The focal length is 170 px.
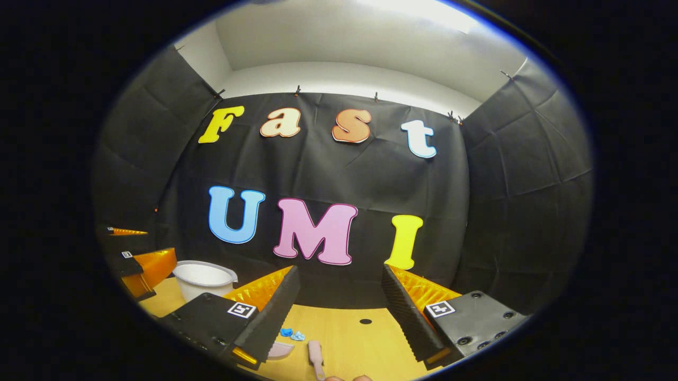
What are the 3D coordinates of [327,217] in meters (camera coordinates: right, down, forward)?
(-0.058, 0.114, 0.744)

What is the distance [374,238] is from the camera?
739 mm

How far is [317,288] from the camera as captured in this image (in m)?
0.669

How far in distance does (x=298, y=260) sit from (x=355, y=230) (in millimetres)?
300

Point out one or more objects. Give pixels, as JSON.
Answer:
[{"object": "small broom", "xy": [315, 359]}]

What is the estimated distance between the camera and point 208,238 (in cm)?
60.6

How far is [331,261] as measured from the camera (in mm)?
695

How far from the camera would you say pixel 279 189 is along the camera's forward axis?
0.751m

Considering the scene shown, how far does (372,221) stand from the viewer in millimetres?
754

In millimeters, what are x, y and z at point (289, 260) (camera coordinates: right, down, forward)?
(-227, 334, 687)

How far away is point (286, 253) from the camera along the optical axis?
0.687 m

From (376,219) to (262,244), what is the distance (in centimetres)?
55.2

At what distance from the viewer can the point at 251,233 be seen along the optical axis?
0.691 m

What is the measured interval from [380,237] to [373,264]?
0.489 ft

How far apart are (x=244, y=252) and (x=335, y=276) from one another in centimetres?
44.4
